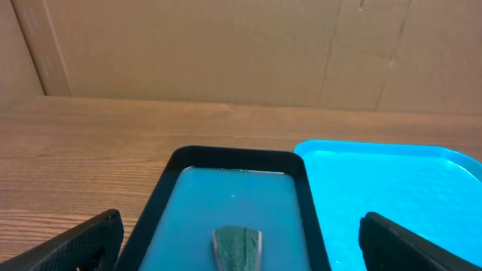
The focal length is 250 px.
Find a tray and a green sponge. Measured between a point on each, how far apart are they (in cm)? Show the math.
Tray: at (412, 183), depth ≈ 36.7 cm
Green sponge: at (236, 240), depth ≈ 24.5 cm
Difference in the image plane ≈ 26.6 cm
Depth difference = 36.7 − 24.5 = 12.2 cm
Straight-line distance = √(difference in the image plane² + depth difference²) = √(26.6² + 12.2²) = 29.3 cm
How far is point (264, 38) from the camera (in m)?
0.538
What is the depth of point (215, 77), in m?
0.587
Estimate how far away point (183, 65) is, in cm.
57.6
